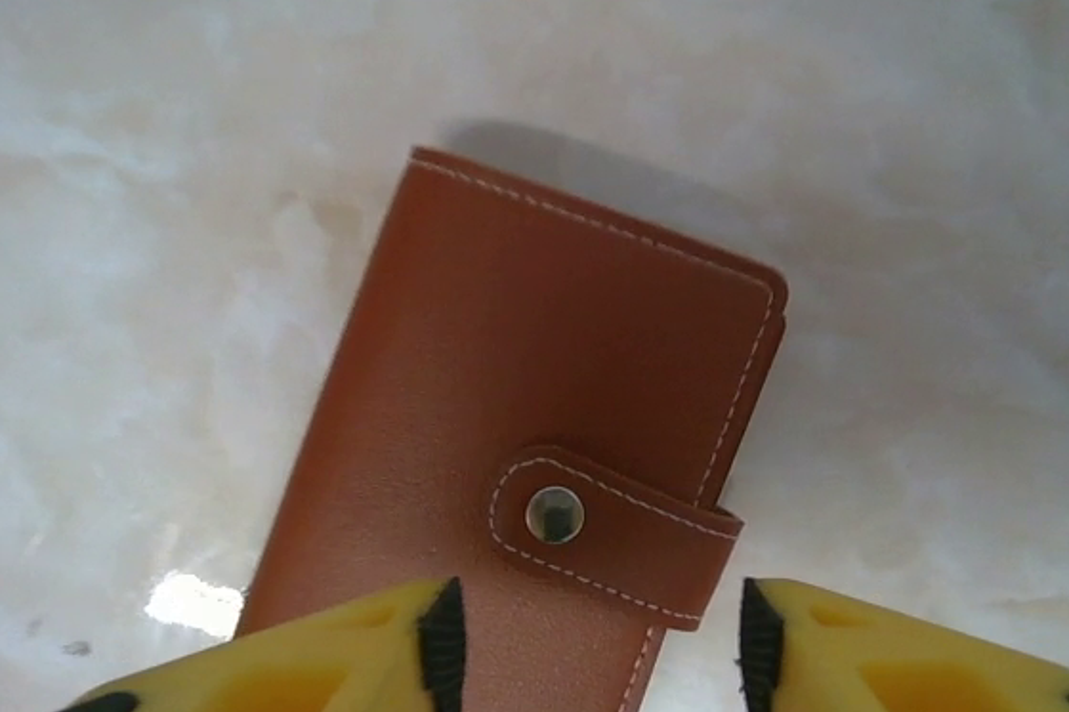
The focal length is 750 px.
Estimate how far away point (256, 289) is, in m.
0.150
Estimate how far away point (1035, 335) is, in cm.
14.9
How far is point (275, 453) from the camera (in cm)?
15.0
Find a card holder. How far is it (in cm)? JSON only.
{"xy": [550, 365], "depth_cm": 13.0}
